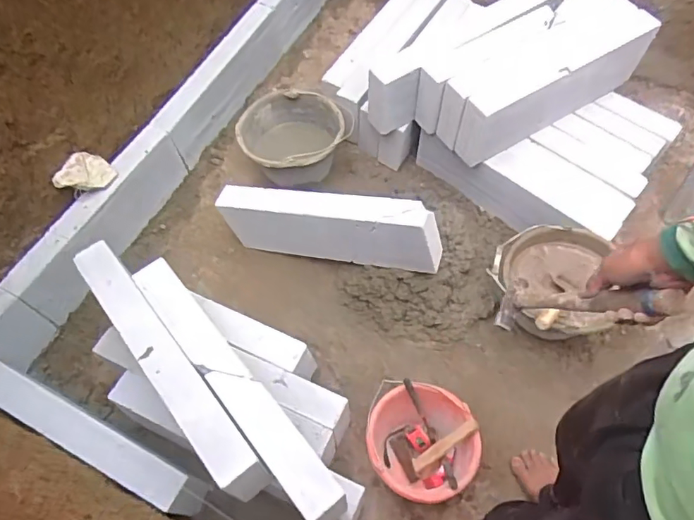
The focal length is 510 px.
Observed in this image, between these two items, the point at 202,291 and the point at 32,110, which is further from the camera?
the point at 202,291

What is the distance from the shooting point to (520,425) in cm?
124.3

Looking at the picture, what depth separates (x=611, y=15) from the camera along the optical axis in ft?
4.528

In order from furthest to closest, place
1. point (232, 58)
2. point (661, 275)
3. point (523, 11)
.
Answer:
point (232, 58) > point (523, 11) > point (661, 275)

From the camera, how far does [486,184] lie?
1427mm

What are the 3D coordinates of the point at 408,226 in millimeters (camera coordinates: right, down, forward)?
(142, -77, 1168)

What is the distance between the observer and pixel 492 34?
53.81 inches

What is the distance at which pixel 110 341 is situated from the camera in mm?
1192

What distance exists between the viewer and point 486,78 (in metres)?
1.280

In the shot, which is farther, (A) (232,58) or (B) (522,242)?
(A) (232,58)

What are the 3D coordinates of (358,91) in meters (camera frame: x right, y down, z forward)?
(0.035, -0.509, 1.535)

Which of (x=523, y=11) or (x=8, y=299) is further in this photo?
(x=523, y=11)

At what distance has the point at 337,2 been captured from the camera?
2015 millimetres

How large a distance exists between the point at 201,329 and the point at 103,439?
33.6 cm

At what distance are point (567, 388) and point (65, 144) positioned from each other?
56.25 inches

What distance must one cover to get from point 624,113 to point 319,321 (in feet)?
3.511

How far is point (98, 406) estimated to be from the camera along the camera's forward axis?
128.2cm

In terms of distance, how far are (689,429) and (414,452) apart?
931mm

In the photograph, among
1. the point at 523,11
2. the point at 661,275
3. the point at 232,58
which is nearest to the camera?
the point at 661,275

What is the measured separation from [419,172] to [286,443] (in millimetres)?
971

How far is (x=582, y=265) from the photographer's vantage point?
1273mm

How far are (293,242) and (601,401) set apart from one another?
936mm

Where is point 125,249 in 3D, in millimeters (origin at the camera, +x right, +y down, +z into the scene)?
(-682, -31, 1559)
